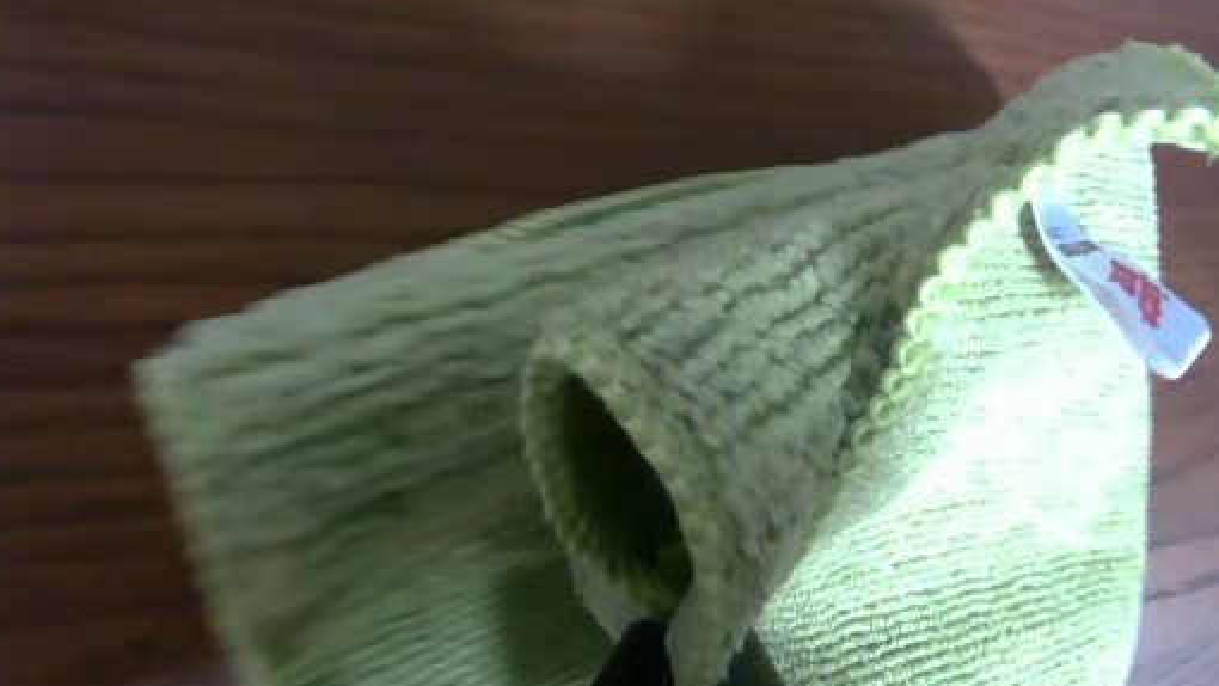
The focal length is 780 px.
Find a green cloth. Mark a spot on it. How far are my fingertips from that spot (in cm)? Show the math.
Where the fingertips would meet: pixel (676, 644), depth ≈ 9.5 cm
Green cloth: pixel (770, 371), depth ≈ 8.5 cm
Ahead = object depth - fingertip depth = 8.5 - 9.5 = -1.0 cm
Right of the fingertips ≈ 1.0 cm
Down from the fingertips ≈ -3.3 cm
Distance = √(ahead² + right² + down²) = √((-1.0)² + 1.0² + (-3.3)²) = 3.6 cm
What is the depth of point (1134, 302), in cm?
11.4
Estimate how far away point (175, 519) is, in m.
0.096
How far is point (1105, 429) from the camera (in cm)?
14.0
